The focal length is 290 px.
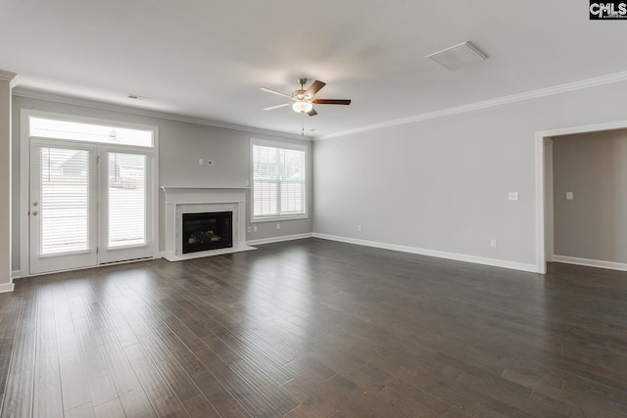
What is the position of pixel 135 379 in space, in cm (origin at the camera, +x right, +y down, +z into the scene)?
(-123, 118, 201)

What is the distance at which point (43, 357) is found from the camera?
2.27 metres

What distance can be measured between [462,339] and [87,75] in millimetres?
5434

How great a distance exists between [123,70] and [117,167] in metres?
2.12

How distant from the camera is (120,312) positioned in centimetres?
314

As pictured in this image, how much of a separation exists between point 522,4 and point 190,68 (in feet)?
11.6

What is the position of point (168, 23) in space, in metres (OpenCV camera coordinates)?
(-1.35, -1.74, 2.71)

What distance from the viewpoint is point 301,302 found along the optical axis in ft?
11.2

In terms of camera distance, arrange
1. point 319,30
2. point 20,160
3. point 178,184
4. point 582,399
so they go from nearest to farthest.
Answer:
point 582,399
point 319,30
point 20,160
point 178,184

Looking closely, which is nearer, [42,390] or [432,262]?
[42,390]

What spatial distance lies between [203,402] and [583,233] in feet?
20.8

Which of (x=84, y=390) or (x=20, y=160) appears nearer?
(x=84, y=390)

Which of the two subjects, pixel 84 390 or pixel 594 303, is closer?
pixel 84 390

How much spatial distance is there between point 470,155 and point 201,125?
5.48 metres

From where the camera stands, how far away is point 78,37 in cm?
296

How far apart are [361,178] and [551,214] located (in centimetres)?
376

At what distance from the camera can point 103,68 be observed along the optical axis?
367 cm

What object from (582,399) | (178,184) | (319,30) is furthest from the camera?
(178,184)

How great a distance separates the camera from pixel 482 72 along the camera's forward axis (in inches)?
150

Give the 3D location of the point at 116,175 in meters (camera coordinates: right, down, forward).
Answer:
(-3.56, -0.60, 5.23)

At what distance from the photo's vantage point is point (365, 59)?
3.42 metres

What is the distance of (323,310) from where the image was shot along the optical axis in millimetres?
3178

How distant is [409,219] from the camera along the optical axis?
623cm
